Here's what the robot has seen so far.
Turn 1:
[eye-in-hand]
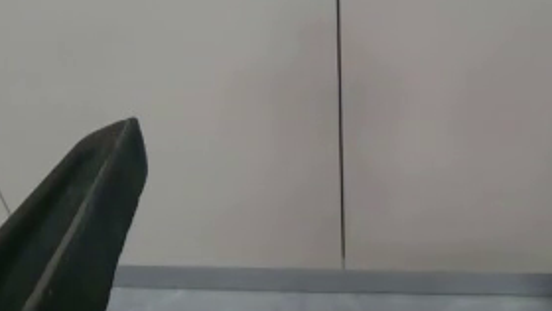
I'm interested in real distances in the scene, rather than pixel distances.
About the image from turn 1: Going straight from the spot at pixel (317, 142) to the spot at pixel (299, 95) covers 6.5 centimetres.
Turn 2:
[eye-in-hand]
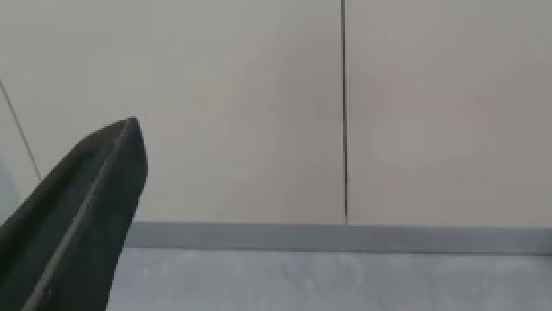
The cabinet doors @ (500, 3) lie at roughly 65.5 centimetres from the camera.
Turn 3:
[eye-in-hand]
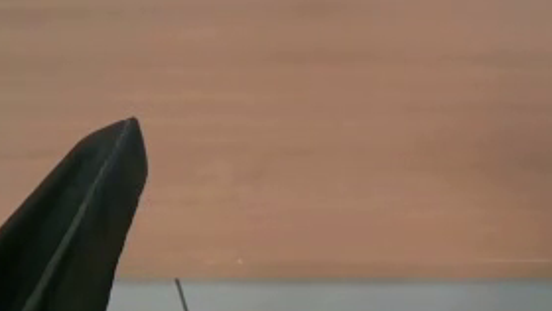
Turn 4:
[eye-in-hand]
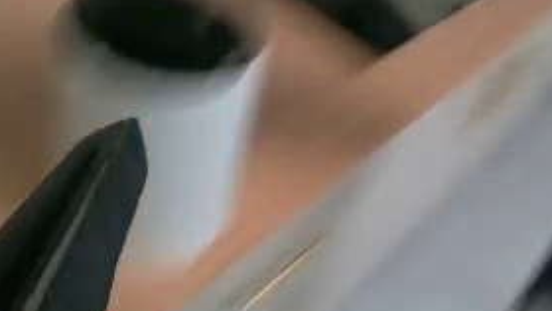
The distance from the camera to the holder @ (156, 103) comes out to 42.2 centimetres.
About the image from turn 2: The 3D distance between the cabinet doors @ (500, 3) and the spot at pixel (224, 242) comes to 57.2 centimetres.
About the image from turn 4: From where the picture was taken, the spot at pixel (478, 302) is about 166.3 centimetres away.
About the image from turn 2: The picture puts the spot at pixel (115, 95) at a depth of 79.3 centimetres.
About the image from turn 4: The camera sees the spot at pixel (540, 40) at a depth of 107.2 centimetres.
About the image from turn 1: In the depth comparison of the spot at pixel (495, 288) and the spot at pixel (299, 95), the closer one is the spot at pixel (299, 95).
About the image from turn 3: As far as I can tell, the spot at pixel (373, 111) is 53.4 centimetres from the camera.
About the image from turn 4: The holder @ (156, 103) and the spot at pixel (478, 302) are 144.9 centimetres apart.
